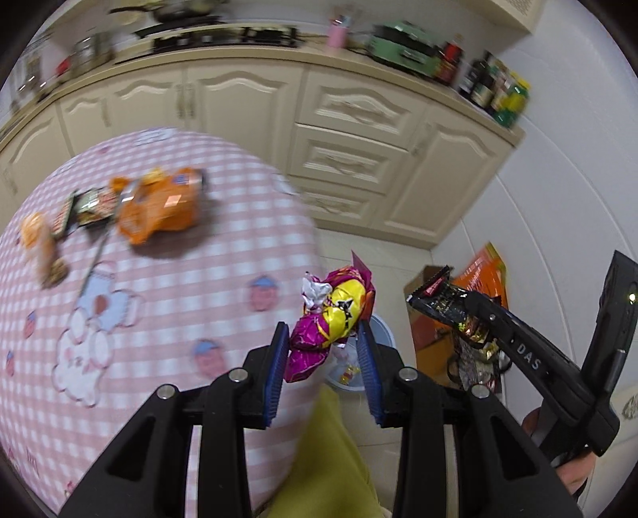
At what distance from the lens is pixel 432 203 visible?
97.6cm

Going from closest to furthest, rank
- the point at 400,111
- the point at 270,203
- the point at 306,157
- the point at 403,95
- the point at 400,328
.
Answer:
the point at 270,203 → the point at 403,95 → the point at 400,111 → the point at 306,157 → the point at 400,328

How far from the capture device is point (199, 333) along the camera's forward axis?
0.162 meters

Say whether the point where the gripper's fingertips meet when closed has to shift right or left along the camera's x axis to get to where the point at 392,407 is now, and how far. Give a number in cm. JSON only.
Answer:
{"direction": "right", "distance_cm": 2.2}

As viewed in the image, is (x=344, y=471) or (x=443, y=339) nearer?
(x=344, y=471)

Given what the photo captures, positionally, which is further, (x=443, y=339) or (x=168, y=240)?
(x=443, y=339)

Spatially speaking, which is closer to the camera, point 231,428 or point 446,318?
point 231,428

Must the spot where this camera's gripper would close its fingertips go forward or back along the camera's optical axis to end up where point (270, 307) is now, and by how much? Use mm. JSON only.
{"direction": "forward", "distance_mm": 55}

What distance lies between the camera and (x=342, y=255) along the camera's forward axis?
1136 millimetres

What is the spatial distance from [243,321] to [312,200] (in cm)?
90.2

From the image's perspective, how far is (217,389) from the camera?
0.065 m

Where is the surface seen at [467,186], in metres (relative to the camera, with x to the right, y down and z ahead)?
(0.618, -0.339, 0.871)

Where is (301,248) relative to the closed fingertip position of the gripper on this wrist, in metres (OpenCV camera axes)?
(-0.018, -0.051, 0.091)

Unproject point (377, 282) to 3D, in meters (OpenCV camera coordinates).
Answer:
(0.257, 0.073, 1.100)

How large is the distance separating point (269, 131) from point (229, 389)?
0.858 m

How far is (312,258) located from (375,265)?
3.169 ft

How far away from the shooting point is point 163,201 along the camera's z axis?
16.3cm

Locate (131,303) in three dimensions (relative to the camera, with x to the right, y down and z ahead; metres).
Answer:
(-0.158, 0.031, 0.158)

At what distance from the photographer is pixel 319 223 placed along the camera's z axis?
1144 mm

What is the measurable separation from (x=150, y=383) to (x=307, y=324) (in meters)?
0.133

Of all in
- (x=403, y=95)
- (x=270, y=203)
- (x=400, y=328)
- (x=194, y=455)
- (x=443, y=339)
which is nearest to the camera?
(x=194, y=455)

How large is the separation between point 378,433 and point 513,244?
860 mm

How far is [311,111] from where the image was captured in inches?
26.73

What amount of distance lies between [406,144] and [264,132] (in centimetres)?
49.8

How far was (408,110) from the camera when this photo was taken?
2.108 feet

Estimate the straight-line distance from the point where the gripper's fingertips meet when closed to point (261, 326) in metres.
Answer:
0.064

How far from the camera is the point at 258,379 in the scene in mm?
74
